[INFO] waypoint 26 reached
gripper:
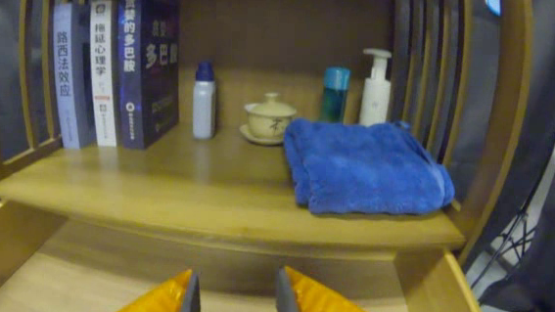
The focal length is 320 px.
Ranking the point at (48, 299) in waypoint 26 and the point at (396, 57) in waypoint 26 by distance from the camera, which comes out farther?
the point at (396, 57) in waypoint 26

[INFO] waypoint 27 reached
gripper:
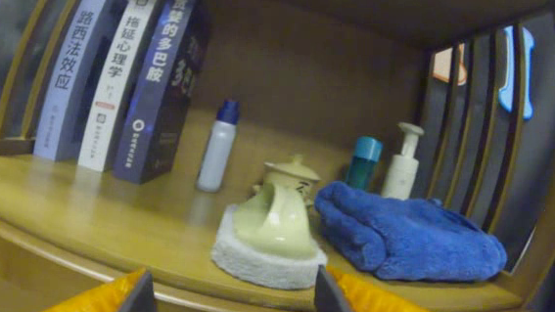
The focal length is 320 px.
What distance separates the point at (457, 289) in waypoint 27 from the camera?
approx. 22.5 cm

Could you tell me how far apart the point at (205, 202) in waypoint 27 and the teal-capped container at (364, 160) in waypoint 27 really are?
approx. 23.1 cm

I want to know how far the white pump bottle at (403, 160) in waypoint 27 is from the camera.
approx. 45.5 cm

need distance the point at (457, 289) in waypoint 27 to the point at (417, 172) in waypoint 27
approx. 28.0 cm

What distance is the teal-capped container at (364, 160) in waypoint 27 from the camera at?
approx. 44.2 cm

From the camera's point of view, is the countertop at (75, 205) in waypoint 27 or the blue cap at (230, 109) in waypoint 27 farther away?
the blue cap

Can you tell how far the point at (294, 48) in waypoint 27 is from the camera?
approx. 51.1 cm

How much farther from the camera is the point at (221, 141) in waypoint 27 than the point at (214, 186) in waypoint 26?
5.5 cm

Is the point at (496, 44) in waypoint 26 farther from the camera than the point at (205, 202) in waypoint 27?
yep

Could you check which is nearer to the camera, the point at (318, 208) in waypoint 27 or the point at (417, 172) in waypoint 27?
the point at (318, 208) in waypoint 27

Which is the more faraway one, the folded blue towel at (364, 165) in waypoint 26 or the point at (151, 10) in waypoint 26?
the point at (151, 10) in waypoint 26

